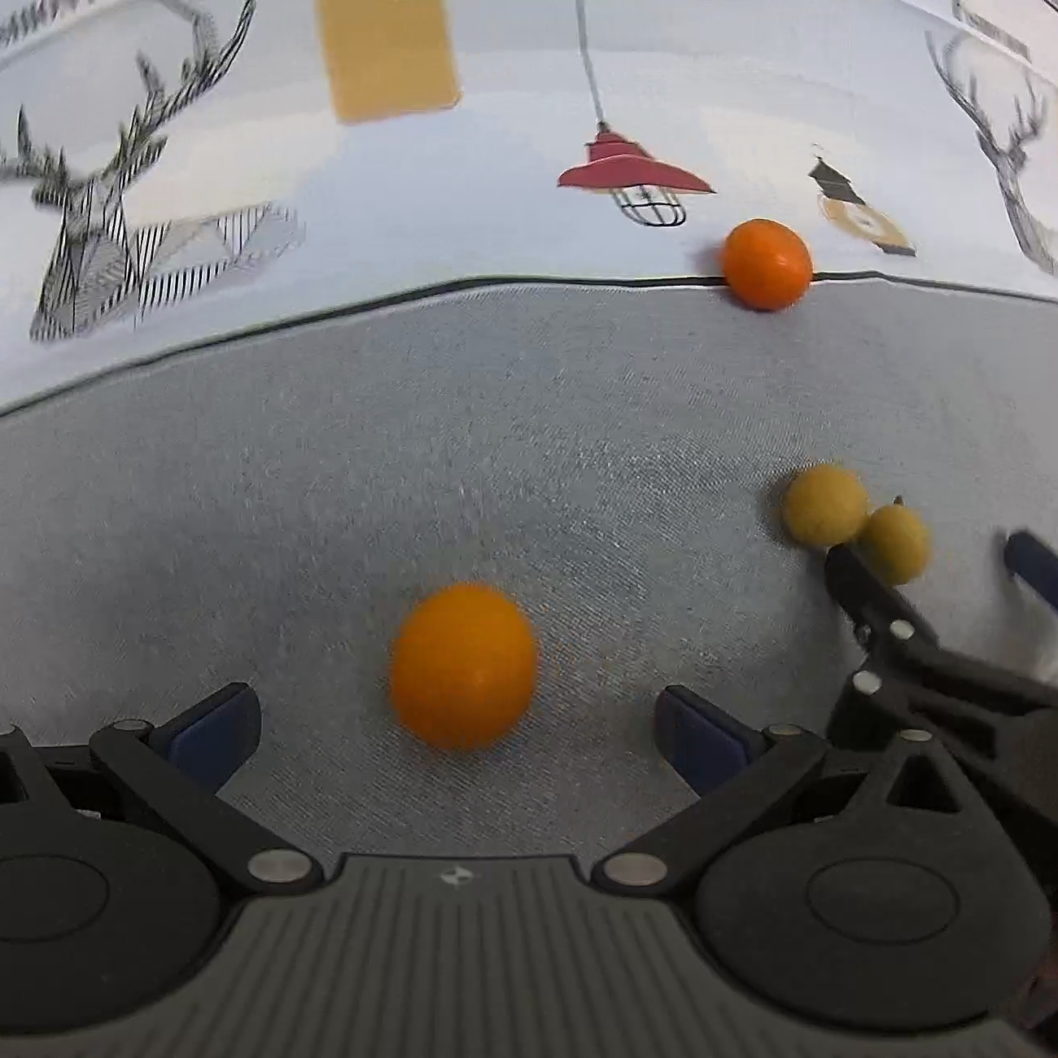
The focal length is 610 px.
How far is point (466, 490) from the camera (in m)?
0.174
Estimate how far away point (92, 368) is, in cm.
18.8
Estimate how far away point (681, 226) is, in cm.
22.1
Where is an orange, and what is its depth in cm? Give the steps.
Position in the image: (465, 666)
Edges: (463, 583), (463, 750)
Size in the image = 750 − 583 = 167 px
Physical size ≈ 3.9 cm
Distance from the camera = focal length × physical size ÷ size in the image = 610 × 3.9 ÷ 167 = 14.2 cm
